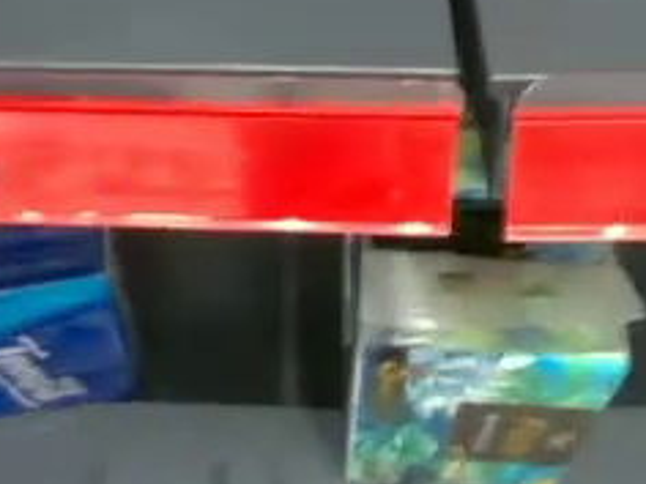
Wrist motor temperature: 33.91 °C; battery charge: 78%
<question>How far away from the viewer does the point at (201, 293) sit (millimeters)?</question>
<answer>The distance from the camera to the point at (201, 293) is 695 millimetres.</answer>
<question>How far does the camera sit from the point at (524, 127) (millimeters)?</question>
<answer>The depth of the point at (524, 127) is 253 millimetres.</answer>
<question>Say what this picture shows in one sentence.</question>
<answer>A blurry close-up of a store-like shelf with a red strip along its front edge, a colorful patterned box below it on the right, and a blue package on the left.</answer>
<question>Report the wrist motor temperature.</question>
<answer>33.91 °C</answer>
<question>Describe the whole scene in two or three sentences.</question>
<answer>A gray shelf with a bright red strip on its front edge runs across the upper part of the view, with a thin dark object crossing a gap in the strip. On the gray surface below are a dark blue package with white lettering on the left and a box with a pale top and a blue, green and brown pattern on the right. The space between them is dark and empty, and the image is blurry.</answer>
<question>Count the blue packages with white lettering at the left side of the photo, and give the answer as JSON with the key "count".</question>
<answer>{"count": 1}</answer>
